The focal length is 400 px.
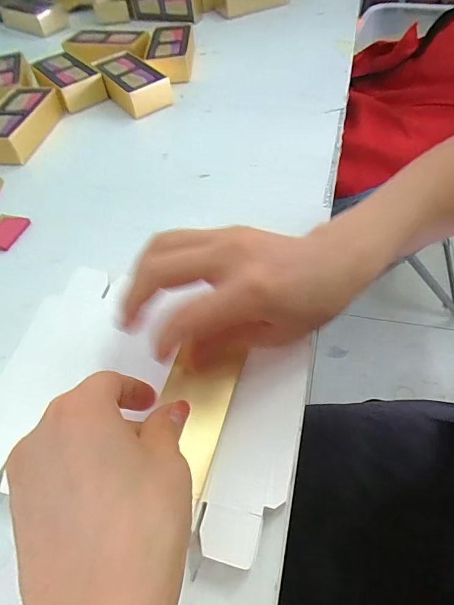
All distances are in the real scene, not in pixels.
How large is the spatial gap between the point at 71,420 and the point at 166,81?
1.428 feet

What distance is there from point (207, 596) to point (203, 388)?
0.101 m

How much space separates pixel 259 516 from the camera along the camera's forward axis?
19.7 centimetres

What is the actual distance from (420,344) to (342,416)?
2.583 feet

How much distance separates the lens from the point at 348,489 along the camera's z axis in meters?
0.349

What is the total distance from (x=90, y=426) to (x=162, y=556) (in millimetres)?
52

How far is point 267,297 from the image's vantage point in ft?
0.645

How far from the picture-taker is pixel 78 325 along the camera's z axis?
0.903 ft

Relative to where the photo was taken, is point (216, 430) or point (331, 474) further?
point (331, 474)

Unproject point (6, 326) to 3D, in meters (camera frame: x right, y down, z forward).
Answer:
(-0.167, 0.018, 0.299)

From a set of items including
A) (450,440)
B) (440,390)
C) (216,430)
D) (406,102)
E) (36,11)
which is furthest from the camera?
(440,390)

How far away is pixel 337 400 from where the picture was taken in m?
0.956

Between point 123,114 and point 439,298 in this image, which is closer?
point 123,114

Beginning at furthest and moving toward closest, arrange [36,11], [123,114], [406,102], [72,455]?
[406,102] > [36,11] > [123,114] > [72,455]

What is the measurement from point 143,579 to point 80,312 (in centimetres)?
19.9

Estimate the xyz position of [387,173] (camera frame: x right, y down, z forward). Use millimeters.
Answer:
(302, -243, 746)

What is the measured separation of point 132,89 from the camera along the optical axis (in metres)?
0.453

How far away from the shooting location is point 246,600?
0.623 ft

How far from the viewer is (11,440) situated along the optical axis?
232 millimetres

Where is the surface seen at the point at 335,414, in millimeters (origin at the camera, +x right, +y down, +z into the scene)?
(107, 111, 391)

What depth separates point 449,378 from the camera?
99.4 cm

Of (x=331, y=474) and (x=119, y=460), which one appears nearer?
(x=119, y=460)

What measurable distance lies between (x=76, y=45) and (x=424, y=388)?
1.003m
